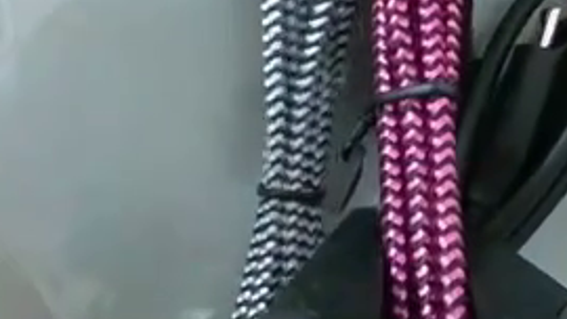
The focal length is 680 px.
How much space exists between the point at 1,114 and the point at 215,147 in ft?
0.14

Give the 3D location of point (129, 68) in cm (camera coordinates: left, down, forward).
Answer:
(3.0, -1.8, 13.6)

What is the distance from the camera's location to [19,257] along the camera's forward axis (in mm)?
137

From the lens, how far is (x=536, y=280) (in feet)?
0.25

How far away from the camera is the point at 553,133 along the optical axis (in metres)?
0.11

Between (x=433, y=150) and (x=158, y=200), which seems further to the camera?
(x=158, y=200)

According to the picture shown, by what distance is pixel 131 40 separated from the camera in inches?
5.35

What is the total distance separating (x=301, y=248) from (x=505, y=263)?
0.121ft

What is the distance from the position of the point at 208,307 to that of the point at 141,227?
0.02 metres

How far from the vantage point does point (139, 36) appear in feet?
0.45

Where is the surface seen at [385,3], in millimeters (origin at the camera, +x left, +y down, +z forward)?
(-14, -21, 90)

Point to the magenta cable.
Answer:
(414, 120)

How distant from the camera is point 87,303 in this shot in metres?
0.14

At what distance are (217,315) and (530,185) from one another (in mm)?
65

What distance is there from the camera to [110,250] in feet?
0.45

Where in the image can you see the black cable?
(565, 76)

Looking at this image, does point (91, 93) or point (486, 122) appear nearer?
point (486, 122)

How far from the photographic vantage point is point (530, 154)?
111 mm

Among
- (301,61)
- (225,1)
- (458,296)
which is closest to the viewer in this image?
(458,296)

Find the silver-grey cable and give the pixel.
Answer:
[292,36]
